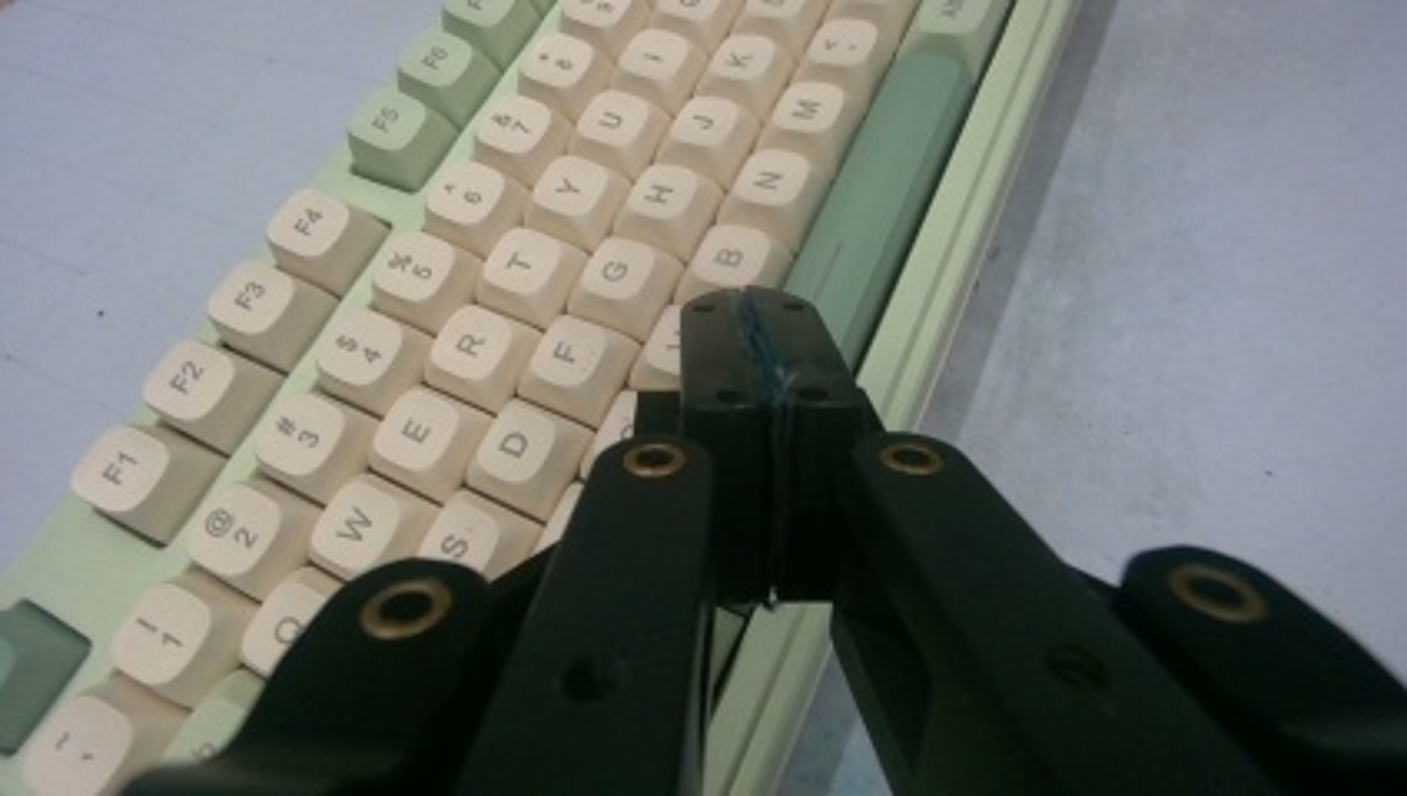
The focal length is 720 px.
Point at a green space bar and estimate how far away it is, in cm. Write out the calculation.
Position in the image: (851, 253)
Opposite edges: (835, 181), (916, 217)
Size in pixels = √((916 - 835)² + (217 - 181)²) = 89 px
True size ≈ 1.7 cm
Depth = focal length · true size / size in pixels = 720 · 1.7 / 89 = 13.8 cm
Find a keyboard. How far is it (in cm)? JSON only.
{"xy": [608, 157], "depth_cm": 14.9}
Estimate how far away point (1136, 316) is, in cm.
14.4
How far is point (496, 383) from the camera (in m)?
0.132
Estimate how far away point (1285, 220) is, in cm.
14.6
